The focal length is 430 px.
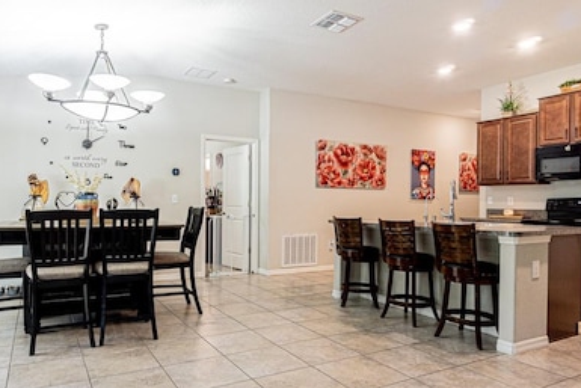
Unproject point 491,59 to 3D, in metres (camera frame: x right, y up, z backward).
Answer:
(2.30, 1.54, -5.25)

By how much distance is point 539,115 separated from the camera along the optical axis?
5.65 m

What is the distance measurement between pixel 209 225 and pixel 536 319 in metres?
4.98

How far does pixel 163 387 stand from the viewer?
8.17 ft

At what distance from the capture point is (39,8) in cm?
337

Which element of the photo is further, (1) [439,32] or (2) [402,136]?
(2) [402,136]

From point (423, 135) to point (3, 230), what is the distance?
6.93 meters

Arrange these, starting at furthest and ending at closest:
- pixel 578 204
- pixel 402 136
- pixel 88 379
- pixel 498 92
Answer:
pixel 402 136 → pixel 498 92 → pixel 578 204 → pixel 88 379

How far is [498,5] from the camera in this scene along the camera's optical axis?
12.5ft

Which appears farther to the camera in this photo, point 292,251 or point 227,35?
point 292,251

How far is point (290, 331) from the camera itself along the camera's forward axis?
12.0 ft

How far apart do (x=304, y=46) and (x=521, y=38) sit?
218 centimetres

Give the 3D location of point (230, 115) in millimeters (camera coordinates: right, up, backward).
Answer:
(-930, 1172, -6483)

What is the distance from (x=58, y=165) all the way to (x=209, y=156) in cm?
337

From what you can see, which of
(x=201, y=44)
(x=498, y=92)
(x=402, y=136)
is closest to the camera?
(x=201, y=44)

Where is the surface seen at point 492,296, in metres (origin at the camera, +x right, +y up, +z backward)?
(1.63, -0.84, -3.61)

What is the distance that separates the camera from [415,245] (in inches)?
168

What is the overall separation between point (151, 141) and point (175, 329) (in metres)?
3.05

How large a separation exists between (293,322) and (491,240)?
72.8 inches

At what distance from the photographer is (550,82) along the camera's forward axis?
589 cm

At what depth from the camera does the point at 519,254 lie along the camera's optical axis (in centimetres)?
324

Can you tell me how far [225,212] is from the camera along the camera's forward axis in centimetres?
721

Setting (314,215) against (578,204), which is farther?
(314,215)
